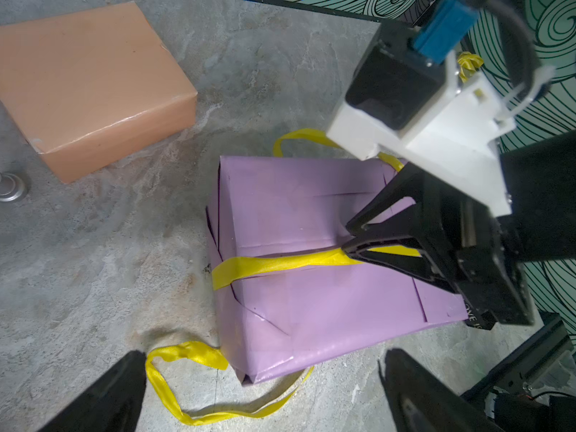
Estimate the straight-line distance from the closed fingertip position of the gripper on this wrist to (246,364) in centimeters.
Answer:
9.2

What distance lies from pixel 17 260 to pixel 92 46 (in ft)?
0.71

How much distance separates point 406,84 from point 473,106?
0.127 feet

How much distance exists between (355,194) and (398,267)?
75 millimetres

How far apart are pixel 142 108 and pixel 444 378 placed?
1.816ft

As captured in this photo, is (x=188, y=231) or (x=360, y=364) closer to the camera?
(x=188, y=231)

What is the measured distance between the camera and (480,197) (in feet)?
0.43

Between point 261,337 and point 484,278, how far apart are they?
137 mm

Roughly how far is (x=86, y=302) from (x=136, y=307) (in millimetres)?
48

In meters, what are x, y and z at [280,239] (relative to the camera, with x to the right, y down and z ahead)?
(-0.007, 0.018, 0.198)

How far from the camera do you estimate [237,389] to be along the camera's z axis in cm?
27.0

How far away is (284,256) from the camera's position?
195 mm

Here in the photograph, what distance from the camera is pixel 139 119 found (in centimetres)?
24.4

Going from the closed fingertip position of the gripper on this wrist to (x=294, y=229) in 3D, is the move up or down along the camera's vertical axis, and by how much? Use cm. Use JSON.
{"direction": "up", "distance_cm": 4.1}

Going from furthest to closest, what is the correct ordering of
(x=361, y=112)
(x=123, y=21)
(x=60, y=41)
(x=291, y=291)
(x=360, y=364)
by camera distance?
(x=360, y=364) → (x=123, y=21) → (x=60, y=41) → (x=291, y=291) → (x=361, y=112)

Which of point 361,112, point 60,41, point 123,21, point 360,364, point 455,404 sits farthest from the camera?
point 360,364

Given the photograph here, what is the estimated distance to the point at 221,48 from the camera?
0.38 meters

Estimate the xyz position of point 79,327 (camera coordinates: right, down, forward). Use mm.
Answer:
(-208, 104, 220)

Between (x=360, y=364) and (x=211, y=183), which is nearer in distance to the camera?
(x=211, y=183)

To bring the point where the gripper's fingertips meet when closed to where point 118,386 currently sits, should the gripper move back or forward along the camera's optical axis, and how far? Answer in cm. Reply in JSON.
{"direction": "back", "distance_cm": 2.4}

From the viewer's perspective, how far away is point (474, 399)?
415mm

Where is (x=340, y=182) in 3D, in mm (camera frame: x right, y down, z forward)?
(49, -30, 239)

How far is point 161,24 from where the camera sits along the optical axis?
0.35 meters

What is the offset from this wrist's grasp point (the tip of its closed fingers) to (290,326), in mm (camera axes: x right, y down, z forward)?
(10, 26, 89)

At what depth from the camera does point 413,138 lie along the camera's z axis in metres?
0.12

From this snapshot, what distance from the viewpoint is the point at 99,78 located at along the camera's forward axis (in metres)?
0.23
